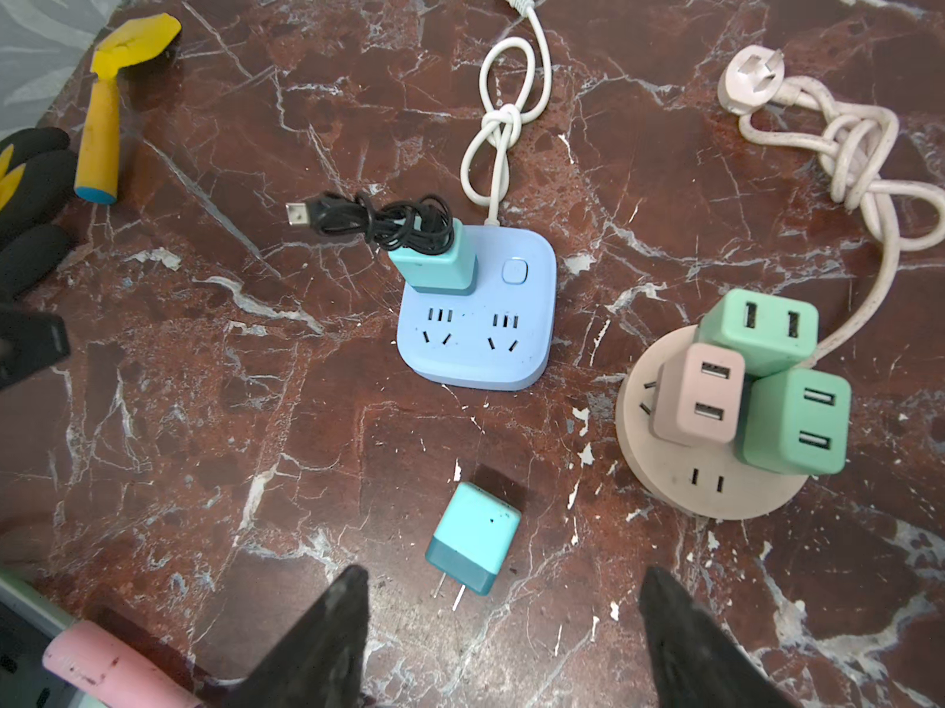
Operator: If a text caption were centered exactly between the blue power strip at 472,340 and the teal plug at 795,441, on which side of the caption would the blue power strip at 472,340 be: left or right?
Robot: left
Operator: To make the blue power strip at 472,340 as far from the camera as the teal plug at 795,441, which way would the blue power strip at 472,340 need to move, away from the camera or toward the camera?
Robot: toward the camera
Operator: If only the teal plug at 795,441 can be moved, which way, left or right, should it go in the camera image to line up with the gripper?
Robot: left
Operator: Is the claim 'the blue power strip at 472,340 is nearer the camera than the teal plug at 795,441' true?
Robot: no
